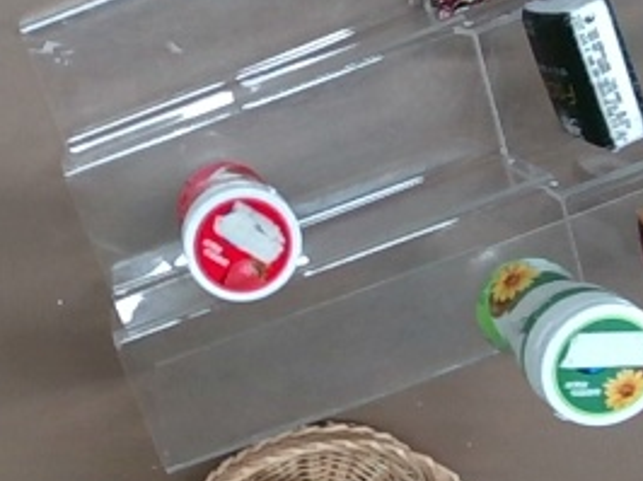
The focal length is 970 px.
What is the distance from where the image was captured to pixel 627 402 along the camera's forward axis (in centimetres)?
38.8

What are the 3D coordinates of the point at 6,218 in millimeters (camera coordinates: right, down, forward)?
(-193, -13, 571)

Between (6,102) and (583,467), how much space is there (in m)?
0.446

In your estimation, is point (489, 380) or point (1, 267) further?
point (489, 380)

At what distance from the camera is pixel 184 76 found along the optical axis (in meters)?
0.563

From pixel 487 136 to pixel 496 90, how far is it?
28 mm

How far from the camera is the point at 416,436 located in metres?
0.652

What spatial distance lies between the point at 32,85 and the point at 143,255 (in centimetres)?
12.3

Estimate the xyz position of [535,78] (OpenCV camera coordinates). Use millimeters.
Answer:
(126, -97, 603)

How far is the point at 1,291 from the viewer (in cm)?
58.2

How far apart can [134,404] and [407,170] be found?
0.754 feet

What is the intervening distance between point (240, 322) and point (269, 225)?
0.172 metres

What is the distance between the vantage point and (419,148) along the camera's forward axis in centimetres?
60.6

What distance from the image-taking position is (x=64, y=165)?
567 mm

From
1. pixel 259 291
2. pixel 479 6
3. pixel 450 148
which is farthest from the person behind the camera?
pixel 450 148

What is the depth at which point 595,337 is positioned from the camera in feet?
1.249

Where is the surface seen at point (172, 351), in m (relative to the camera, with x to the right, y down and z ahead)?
(-0.087, 0.065, 0.556)

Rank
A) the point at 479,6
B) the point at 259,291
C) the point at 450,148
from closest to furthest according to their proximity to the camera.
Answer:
the point at 259,291, the point at 479,6, the point at 450,148

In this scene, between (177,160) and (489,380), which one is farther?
(489,380)

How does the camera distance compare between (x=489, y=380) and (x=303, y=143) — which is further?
(x=489, y=380)

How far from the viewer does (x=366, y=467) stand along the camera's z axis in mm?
637

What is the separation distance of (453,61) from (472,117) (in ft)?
0.118

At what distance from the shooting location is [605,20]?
454mm
